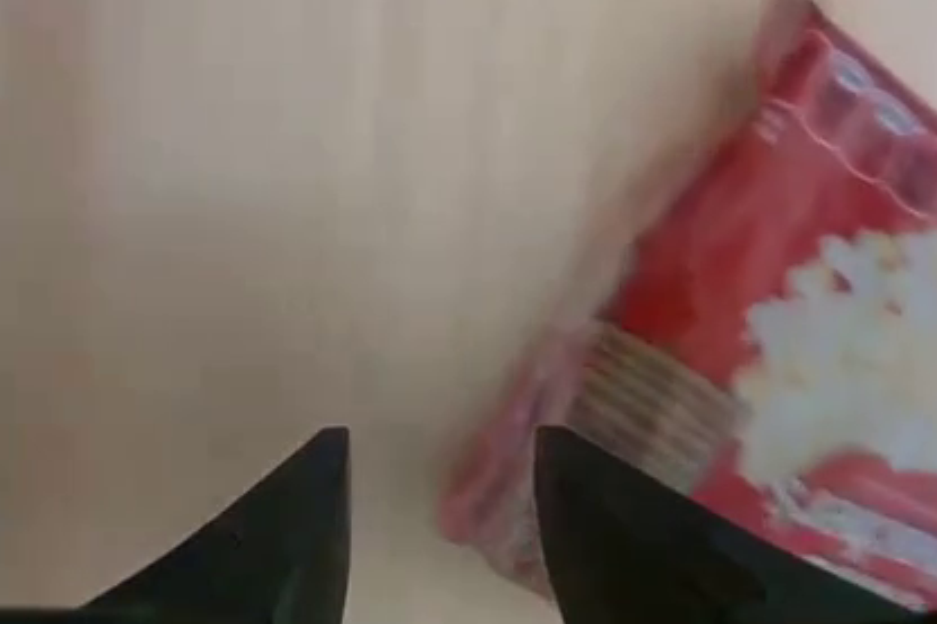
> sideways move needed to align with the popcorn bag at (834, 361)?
6.5 centimeters to the right, approximately.
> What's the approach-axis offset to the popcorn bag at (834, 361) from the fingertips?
Around 1.6 centimeters forward.
